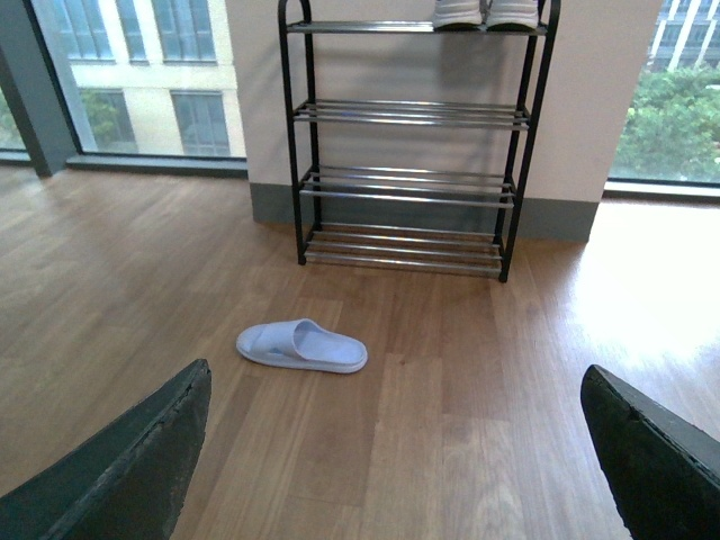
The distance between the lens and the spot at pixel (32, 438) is 69.2 cm.
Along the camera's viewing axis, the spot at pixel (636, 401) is 8.4 cm out.
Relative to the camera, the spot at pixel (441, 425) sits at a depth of 71.1 cm.
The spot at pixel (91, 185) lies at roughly 157.2 cm from the camera.
